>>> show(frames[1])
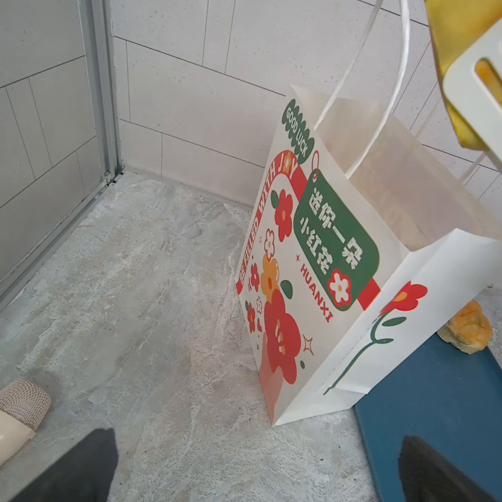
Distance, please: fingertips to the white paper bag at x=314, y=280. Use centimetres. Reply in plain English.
Distance from the fingertips to the white paper bag at x=314, y=280: 16.7 centimeters.
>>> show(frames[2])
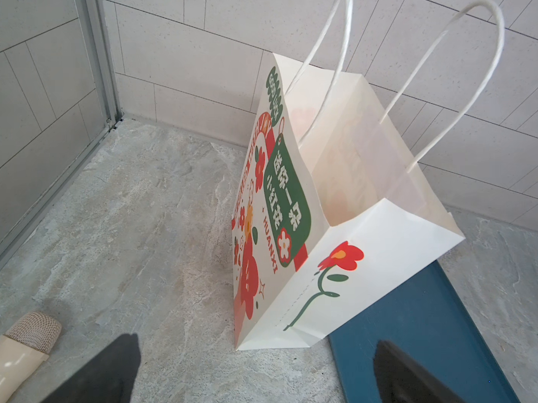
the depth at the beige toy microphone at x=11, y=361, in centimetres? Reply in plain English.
The camera sees the beige toy microphone at x=11, y=361 at a depth of 26.5 centimeters.
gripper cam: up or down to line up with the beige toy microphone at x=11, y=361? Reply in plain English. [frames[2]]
From the wrist cam's viewpoint, getting the tool on the beige toy microphone at x=11, y=361 means going down.
